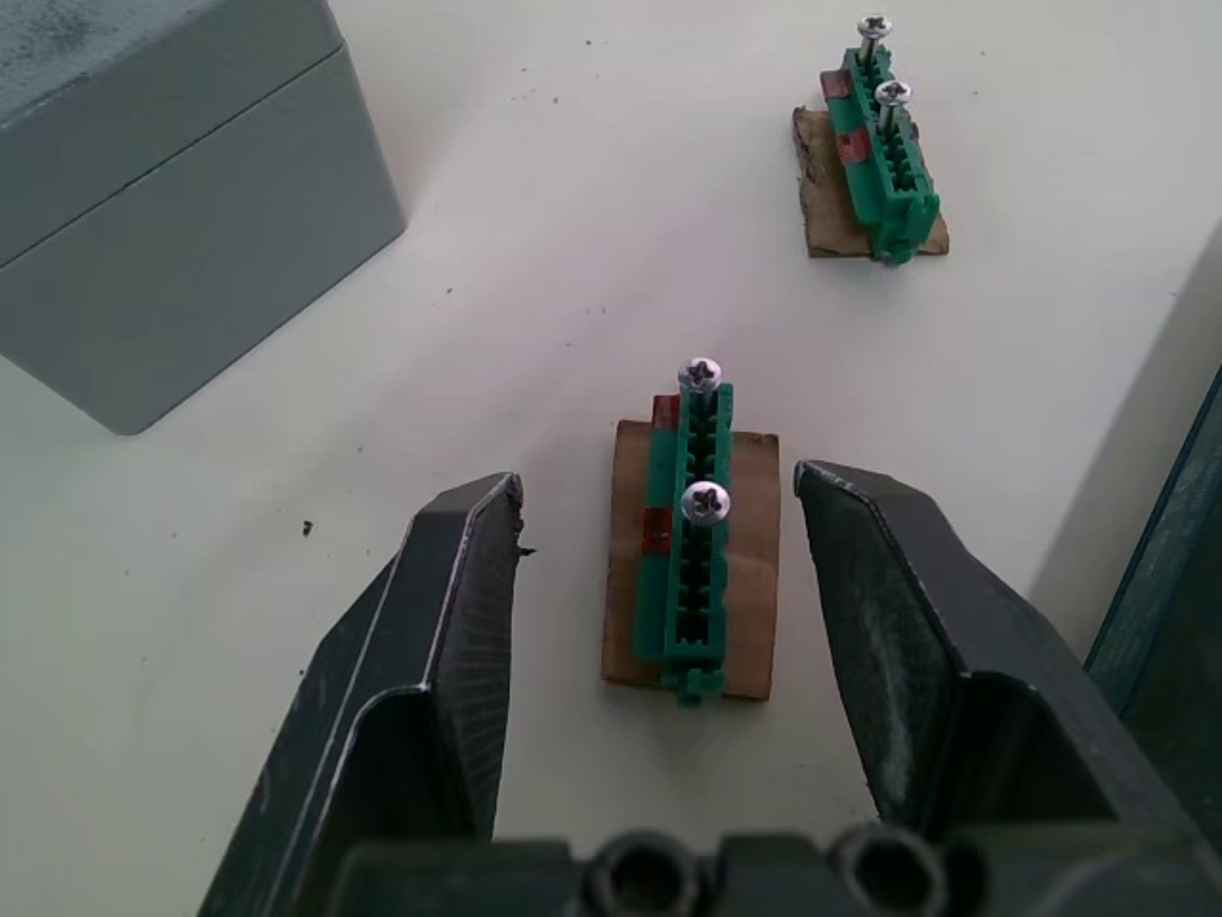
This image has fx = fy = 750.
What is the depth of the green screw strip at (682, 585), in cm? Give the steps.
True size ≈ 4.4 cm
Edges: (679, 699), (688, 392)
Size in pixels = √((688 − 679)² + (699 − 392)²) = 307 px
Depth = focal length × true size ÷ size in pixels = 750 × 4.4 ÷ 307 = 10.7 cm
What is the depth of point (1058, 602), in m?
0.11
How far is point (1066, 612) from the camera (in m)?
0.11
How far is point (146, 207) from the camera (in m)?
0.11
